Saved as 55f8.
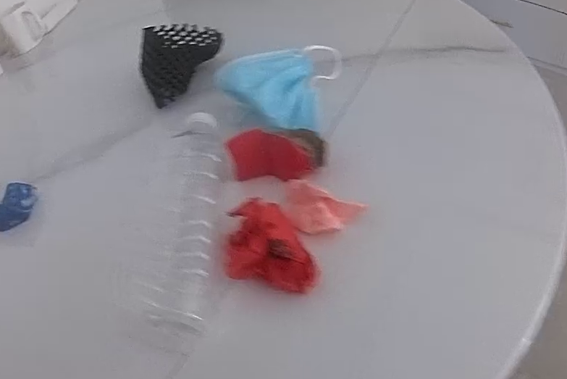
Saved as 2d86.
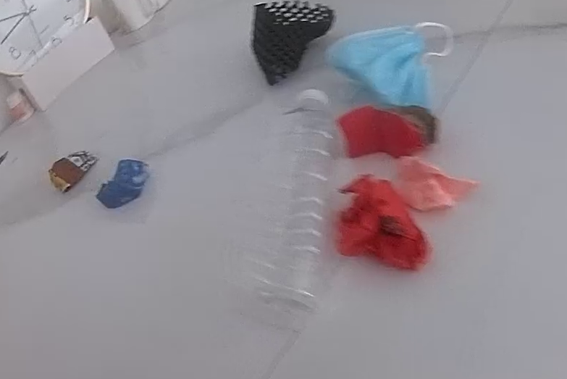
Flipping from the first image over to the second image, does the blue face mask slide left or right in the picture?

Right

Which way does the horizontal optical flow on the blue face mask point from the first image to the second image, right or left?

Right

